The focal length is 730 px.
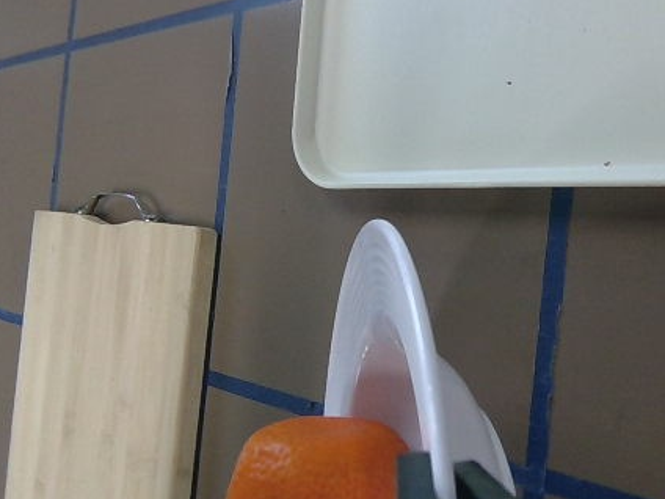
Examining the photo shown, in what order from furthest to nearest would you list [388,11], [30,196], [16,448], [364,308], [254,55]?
[30,196] > [16,448] > [254,55] > [388,11] > [364,308]

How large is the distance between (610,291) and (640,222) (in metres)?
0.030

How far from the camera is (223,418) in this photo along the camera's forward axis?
0.459 meters

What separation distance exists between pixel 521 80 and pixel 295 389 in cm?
20.9

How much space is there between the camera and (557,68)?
1.001 feet

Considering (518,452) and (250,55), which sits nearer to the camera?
(518,452)

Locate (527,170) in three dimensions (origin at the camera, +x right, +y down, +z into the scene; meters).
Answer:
(0.085, -0.035, 0.313)

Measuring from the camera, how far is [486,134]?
32.9cm

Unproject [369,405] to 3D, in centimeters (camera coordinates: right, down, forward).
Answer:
(1.4, 5.8, 27.3)

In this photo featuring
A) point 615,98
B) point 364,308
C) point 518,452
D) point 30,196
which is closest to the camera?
point 364,308

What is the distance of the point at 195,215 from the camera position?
495 mm

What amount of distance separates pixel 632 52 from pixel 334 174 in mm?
170

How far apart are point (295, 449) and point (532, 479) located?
13.5 cm

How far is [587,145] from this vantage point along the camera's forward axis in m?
0.293

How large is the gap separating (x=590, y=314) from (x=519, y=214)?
0.179 ft

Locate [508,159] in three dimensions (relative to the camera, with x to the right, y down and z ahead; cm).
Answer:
(7.9, -4.0, 32.0)

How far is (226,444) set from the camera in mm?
455

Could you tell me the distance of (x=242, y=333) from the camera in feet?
1.480

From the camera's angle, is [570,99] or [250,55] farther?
[250,55]

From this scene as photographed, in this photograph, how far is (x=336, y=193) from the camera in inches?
15.79

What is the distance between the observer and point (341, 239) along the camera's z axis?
0.396 metres

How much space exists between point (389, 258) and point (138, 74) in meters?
0.404
